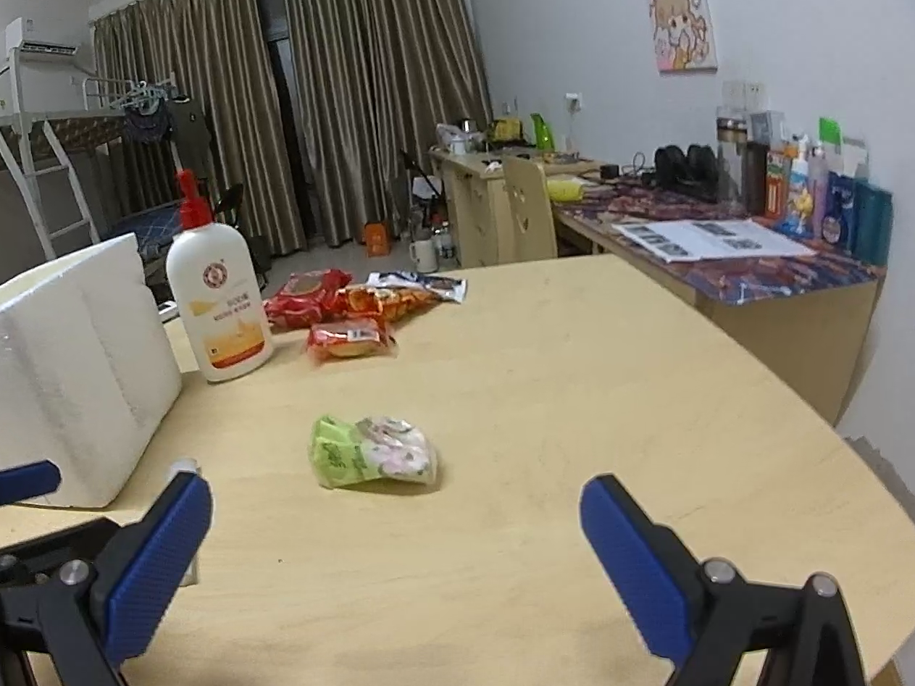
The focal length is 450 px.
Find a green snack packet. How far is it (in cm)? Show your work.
Position in the image: (372, 452)
Edges: (308, 452), (435, 452)
Apparent span = 435 − 308 = 127 px
Real span ≈ 7.4 cm
Distance = focal length × real span ÷ apparent span = 450 × 7.4 ÷ 127 = 26.2 cm
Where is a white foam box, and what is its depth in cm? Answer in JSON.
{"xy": [46, 369], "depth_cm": 21.5}
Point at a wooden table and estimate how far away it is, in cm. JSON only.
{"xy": [647, 421], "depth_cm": 27.1}
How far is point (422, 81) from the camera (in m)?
3.12
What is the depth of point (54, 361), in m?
0.22
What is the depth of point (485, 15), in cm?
258.7
